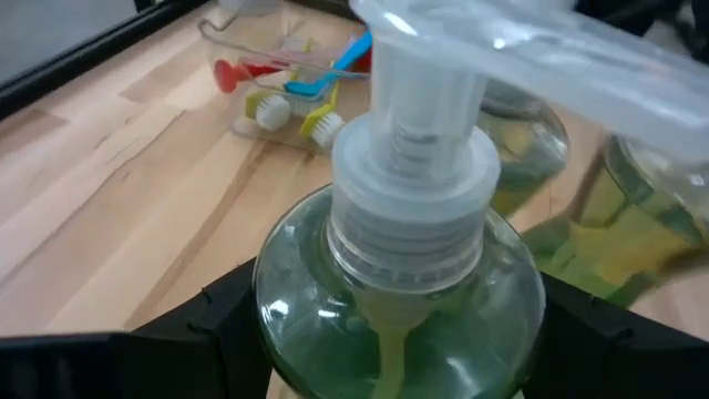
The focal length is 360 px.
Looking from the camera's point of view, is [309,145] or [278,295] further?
[309,145]

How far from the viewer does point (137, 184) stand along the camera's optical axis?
1.020 ft

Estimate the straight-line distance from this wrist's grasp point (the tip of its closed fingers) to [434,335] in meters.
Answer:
0.037

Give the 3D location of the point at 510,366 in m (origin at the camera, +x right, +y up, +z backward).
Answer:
(0.031, -0.033, -0.073)

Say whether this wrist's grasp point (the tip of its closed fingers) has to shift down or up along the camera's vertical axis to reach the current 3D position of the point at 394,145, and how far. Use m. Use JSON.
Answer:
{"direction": "up", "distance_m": 0.029}

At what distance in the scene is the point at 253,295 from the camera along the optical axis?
76mm

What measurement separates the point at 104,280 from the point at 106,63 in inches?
10.73

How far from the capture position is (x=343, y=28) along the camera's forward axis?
52.9cm

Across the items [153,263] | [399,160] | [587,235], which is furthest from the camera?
[153,263]

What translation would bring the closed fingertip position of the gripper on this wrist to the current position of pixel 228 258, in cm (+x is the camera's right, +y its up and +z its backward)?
(-11.1, -2.4, -17.2)

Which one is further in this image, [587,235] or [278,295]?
[587,235]

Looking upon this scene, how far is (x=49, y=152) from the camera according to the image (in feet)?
1.043

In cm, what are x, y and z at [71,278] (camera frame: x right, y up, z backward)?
(-20.7, -5.4, -25.6)

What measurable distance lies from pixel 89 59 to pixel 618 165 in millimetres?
500

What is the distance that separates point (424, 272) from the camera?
7.0 centimetres

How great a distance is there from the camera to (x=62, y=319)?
240 mm

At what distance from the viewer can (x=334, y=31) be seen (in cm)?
51.8

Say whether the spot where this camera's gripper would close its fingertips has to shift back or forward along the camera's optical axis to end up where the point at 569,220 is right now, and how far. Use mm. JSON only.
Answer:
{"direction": "forward", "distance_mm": 58}

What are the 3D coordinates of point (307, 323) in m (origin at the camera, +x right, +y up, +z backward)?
(-0.011, -0.025, -0.075)

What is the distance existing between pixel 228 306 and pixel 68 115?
0.393 meters

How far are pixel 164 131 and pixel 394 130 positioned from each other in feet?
1.160

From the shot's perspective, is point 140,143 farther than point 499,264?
Yes

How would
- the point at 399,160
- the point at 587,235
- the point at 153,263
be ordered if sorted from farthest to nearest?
the point at 153,263, the point at 587,235, the point at 399,160

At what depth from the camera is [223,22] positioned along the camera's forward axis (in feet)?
1.583

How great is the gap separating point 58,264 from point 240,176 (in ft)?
0.491

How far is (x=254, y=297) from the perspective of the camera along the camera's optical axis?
0.249 ft
